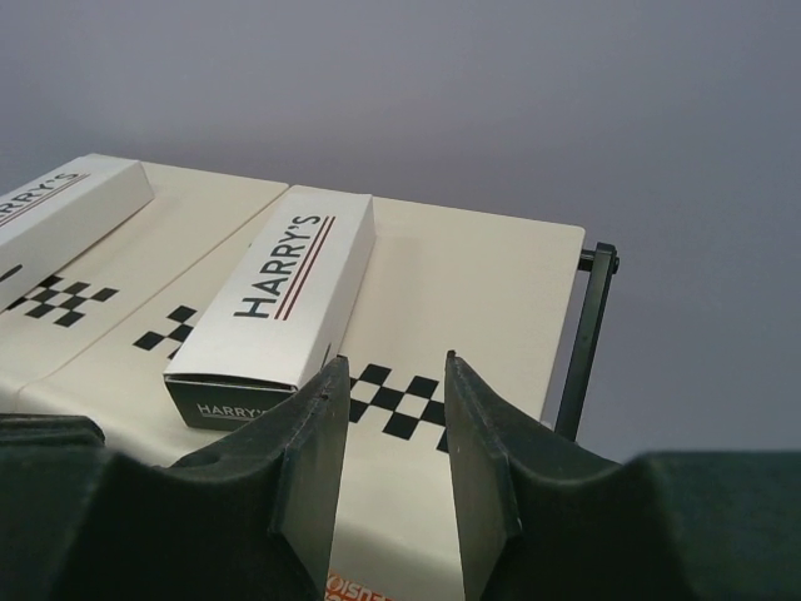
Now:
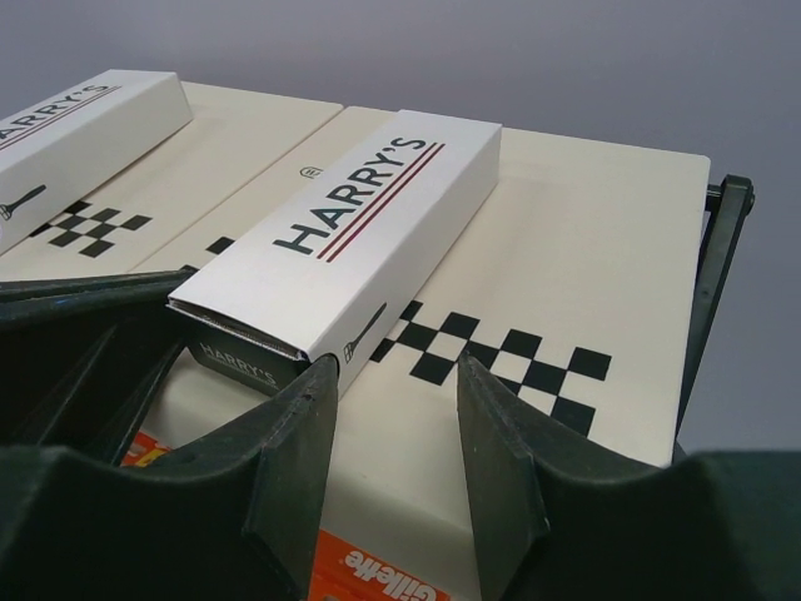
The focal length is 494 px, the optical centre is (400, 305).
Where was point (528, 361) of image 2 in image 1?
[426, 401]
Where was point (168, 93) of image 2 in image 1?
[132, 178]
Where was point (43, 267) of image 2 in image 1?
[20, 337]
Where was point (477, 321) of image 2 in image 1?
[389, 370]
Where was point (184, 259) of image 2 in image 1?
[148, 326]
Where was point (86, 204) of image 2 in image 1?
[59, 278]
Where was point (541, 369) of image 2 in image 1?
[436, 407]
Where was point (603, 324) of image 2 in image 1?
[487, 369]
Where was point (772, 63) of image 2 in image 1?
[630, 152]
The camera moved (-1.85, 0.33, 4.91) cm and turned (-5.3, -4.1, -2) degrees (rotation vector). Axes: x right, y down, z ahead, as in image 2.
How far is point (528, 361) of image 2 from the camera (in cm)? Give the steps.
Match in image 1: (426, 401)
Lens distortion: small
With the camera's turn undone = (426, 401) rotated by (5.3, 4.1, 2) degrees = (459, 356)
Parallax in x = 459 − 528 = -69 px
Pixels from centre = 459 − 400 = 59 px
Depth = (focal length × move right − pixels from centre × move ahead) / parallax = (494 × (-1.85) − 59 × 4.91) / (-69) = (-913.9 − 289.69) / (-69) = -1203.59 / (-69) = 17.4 cm
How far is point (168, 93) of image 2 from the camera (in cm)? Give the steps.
Match in image 1: (132, 178)
Lens distortion: small
With the camera's turn undone = (132, 178) rotated by (5.3, 4.1, 2) degrees = (174, 125)
Parallax in y = 125 − 93 = 32 px
Pixels from centre = 125 − 305 = -180 px
Depth = (focal length × move down − pixels from centre × move ahead) / parallax = (494 × 0.33 − (-180) × 4.91) / 32 = (163.02 − (-883.8)) / 32 = 1046.82 / 32 = 32.7 cm
